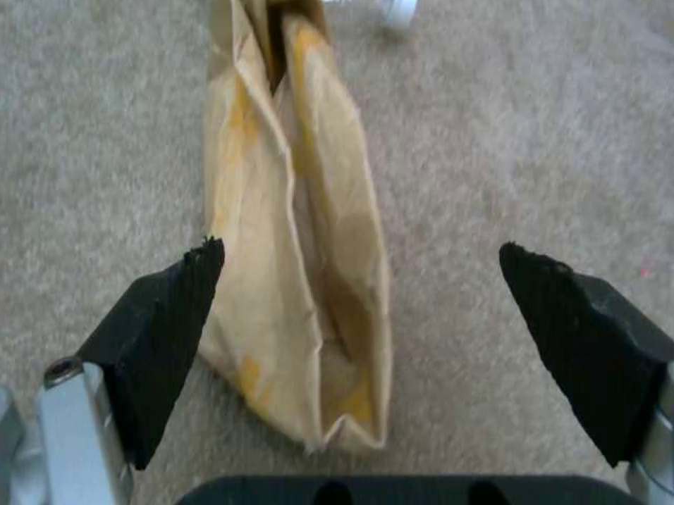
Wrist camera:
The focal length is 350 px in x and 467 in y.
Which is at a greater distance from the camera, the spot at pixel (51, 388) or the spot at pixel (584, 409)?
spot at pixel (584, 409)
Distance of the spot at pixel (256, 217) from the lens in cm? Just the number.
15.3
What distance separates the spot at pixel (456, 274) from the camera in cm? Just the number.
20.6
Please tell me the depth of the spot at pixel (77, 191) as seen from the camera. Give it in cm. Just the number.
18.1
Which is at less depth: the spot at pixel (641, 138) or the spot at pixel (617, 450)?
spot at pixel (617, 450)
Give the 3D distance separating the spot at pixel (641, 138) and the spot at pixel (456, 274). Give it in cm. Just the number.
23.4
